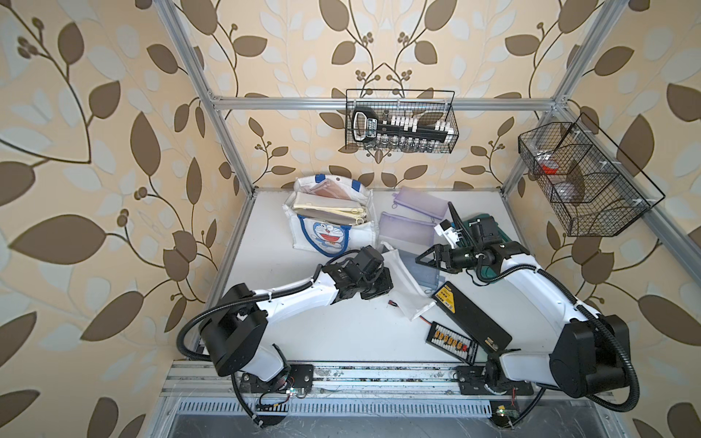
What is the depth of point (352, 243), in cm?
92.4
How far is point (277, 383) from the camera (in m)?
0.655
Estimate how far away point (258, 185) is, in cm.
126.8
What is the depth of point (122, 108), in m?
0.610
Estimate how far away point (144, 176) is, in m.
0.687
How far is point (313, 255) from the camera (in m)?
0.948
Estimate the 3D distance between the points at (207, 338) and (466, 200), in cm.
109.9
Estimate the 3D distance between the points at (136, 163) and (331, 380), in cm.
76.5
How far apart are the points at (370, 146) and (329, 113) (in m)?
0.225
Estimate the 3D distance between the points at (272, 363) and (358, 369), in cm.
28.5
